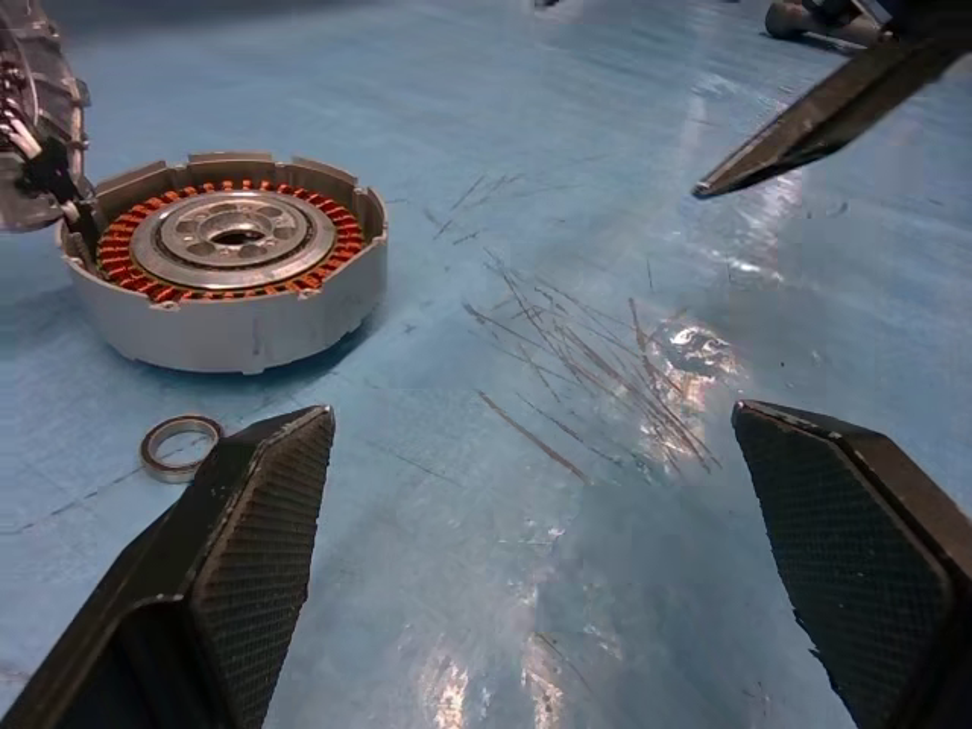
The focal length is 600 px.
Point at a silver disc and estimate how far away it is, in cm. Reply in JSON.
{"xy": [234, 239], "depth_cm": 19.4}
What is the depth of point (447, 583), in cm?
13.6
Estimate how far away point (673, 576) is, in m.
0.14
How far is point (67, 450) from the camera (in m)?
0.15
